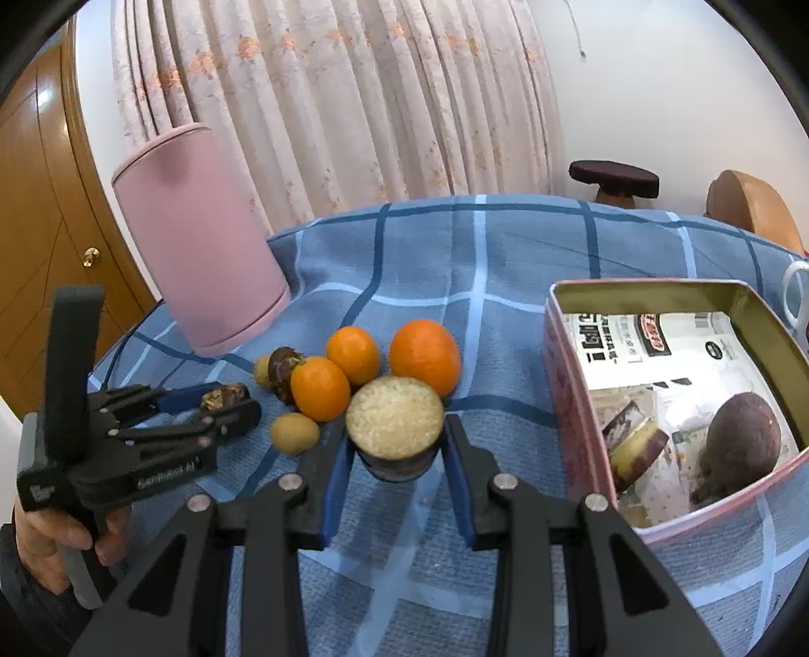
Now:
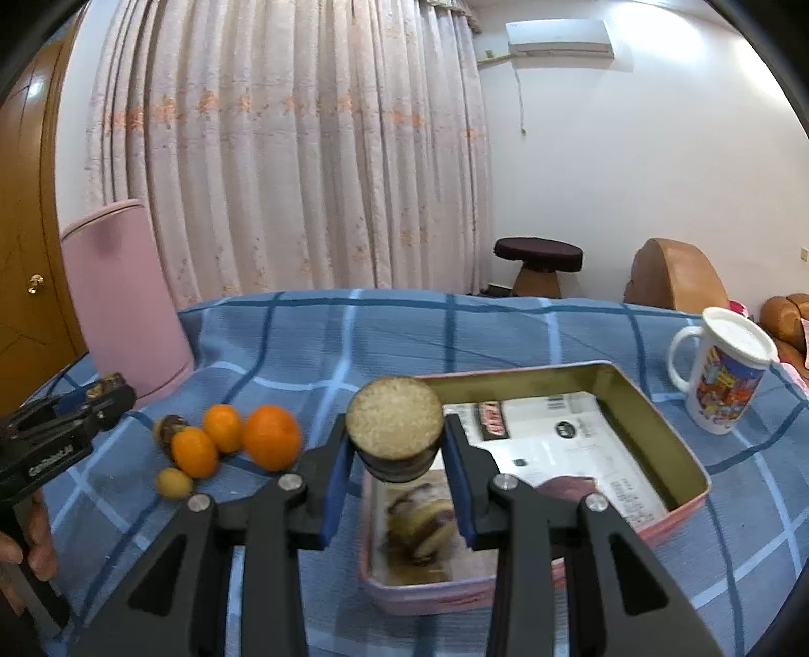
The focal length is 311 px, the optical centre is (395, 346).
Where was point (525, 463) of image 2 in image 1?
[689, 382]
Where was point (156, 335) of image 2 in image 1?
[245, 263]
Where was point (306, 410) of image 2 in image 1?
[449, 326]
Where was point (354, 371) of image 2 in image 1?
[493, 280]
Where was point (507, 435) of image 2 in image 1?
[668, 351]
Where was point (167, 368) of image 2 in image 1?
[260, 301]
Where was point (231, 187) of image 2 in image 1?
[291, 124]
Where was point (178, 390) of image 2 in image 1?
[276, 322]
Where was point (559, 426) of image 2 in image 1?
[707, 346]
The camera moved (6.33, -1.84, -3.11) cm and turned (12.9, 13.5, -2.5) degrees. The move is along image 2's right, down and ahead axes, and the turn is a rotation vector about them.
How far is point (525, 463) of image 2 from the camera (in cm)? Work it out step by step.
Match in image 1: (689, 382)
Lens distortion: too large to triangulate
Estimated depth ≈ 19.4 cm
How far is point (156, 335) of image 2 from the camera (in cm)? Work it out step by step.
Match in image 1: (245, 263)
Lens distortion: too large to triangulate
Estimated depth ≈ 27.5 cm
